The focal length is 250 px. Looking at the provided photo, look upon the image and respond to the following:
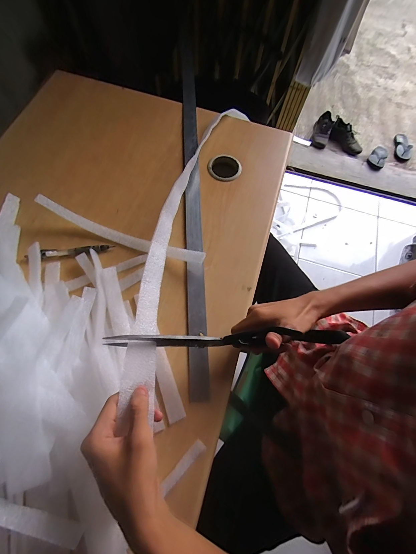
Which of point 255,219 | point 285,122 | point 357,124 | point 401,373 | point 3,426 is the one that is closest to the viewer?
point 401,373

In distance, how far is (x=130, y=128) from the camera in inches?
20.98

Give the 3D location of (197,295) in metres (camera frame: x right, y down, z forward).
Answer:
(-0.018, 0.031, 0.417)

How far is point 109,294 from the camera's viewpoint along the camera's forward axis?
15.35 inches

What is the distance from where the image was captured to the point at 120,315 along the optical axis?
0.385 metres

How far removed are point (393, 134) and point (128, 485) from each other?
232.2 cm

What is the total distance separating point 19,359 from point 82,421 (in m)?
0.105

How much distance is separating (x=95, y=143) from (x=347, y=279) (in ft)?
4.054

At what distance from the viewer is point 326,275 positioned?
126.6cm

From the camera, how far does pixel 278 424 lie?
42.6 centimetres

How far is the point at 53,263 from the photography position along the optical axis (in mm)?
419

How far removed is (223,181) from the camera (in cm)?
50.4

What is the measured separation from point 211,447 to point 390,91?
2726 mm

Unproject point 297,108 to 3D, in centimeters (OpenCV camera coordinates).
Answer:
(39.3, -74.5, 111.3)

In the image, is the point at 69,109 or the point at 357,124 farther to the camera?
the point at 357,124

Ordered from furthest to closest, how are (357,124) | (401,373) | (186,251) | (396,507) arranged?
(357,124), (186,251), (401,373), (396,507)

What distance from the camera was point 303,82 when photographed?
93.4cm

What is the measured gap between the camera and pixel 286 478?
397 millimetres

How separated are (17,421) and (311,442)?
14.08 inches

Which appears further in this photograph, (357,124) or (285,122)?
(357,124)

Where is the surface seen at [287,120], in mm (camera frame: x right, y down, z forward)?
(369, -724, 1167)

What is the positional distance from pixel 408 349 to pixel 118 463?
286 millimetres

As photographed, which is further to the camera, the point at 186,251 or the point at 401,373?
the point at 186,251
